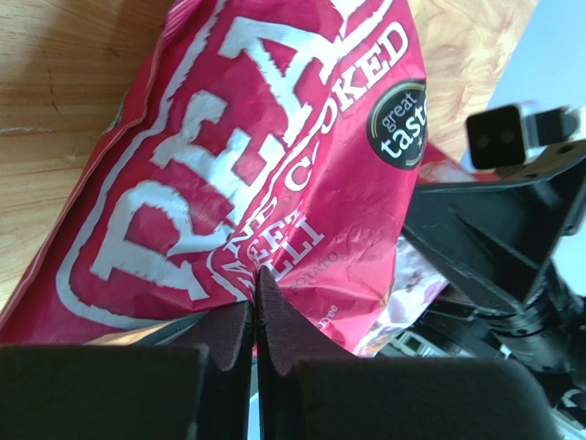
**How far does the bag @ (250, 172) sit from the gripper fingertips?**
52 millimeters.

